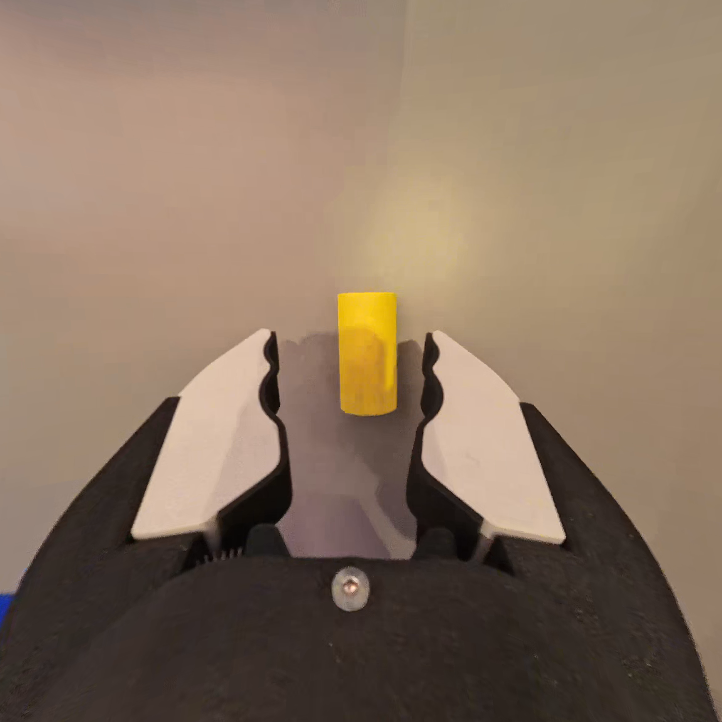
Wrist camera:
The spot at (424,11) appears at a camera distance of 0.162 meters.
Judging by eye, the spot at (404,194) is 0.176 meters from the camera.
The real-world distance between the spot at (129,229) and the spot at (420,10) is approximately 0.190 meters.
Relative to the camera, the spot at (578,201) sits at a depth of 0.172 meters.
The distance between the lens and the spot at (457,235) is 0.179 meters.
Looking through the camera, the spot at (198,230) is about 0.185 meters away.
The image puts the spot at (420,10) at a depth of 0.162 meters.
